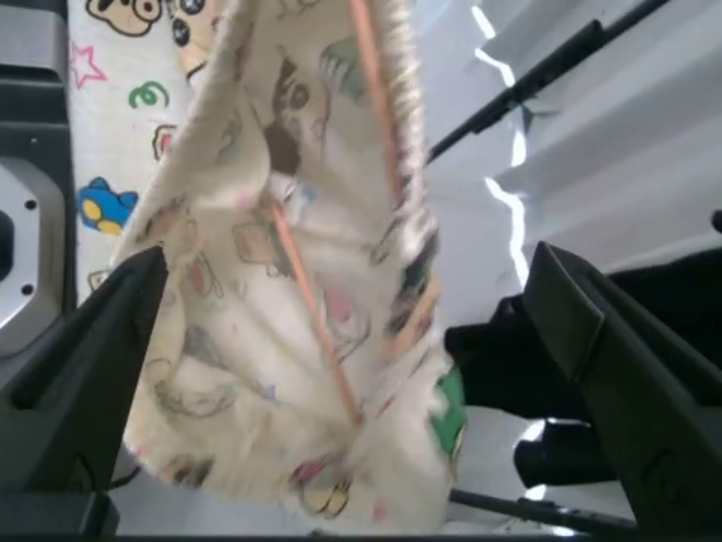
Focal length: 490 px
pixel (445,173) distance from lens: 155.7cm
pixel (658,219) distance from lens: 125.4cm
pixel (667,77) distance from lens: 123.3cm
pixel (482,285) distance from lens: 150.7cm
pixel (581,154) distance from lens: 144.4cm
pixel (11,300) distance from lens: 29.4cm
